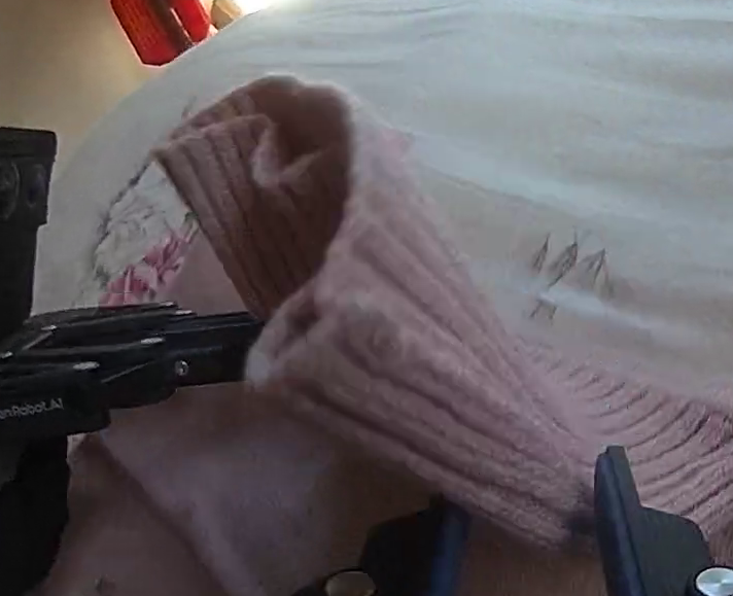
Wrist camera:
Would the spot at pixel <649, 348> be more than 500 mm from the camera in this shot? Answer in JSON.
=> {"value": false}
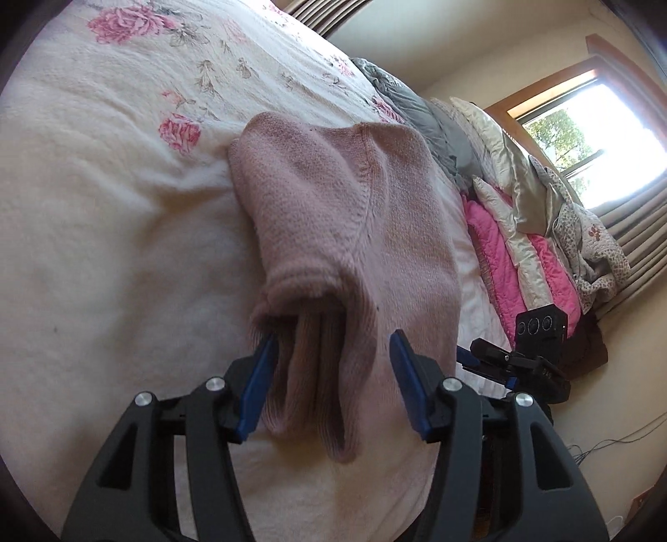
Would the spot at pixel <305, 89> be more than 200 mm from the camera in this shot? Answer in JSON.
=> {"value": true}
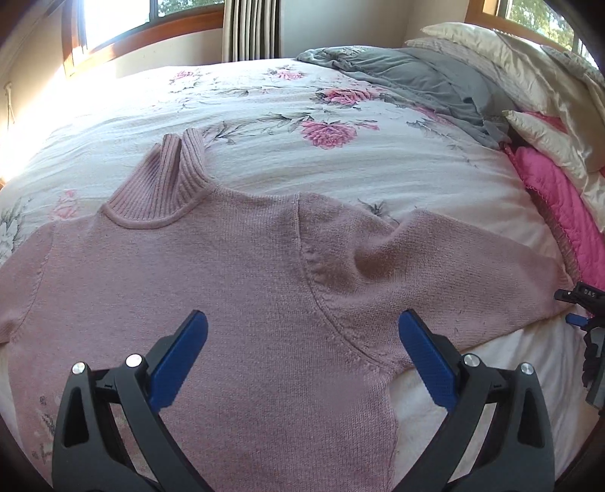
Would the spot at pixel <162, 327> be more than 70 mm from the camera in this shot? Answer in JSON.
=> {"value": true}
